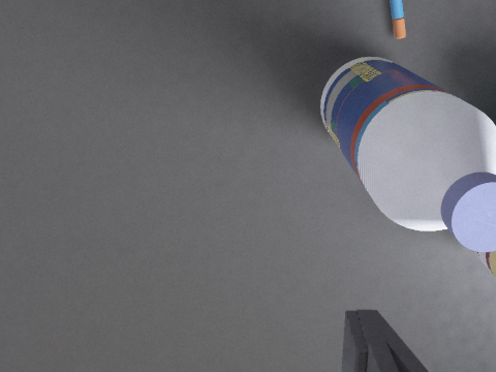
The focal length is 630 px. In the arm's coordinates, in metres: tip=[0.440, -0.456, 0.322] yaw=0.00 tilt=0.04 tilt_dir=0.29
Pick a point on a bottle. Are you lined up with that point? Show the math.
Bottle: pixel (423, 153)
Spot straight below the gripper: (194, 79)
Offset right in the picture ≈ 0.109 m
Offset up in the picture ≈ -0.004 m
Picture right, in the arm's axes = (cos(yaw), sin(yaw)) = (cos(0.00), sin(0.00)) = (1.000, 0.000)
Picture up, in the arm's axes = (-sin(yaw), cos(yaw)) = (0.000, 1.000)
Move = offset right * picture right + offset up * picture up = 0.109 * (1.000, 0.000) + (-0.004) * (0.000, 1.000) = (0.109, -0.004) m
New position = tip + move = (0.440, -0.456) + (0.109, -0.004) = (0.549, -0.460) m
Distance to move = sqrt(0.109^2 + (-0.004)^2) = 0.109 m
Lined up (within 0.02 m)? 0.109 >= 0.02, so no
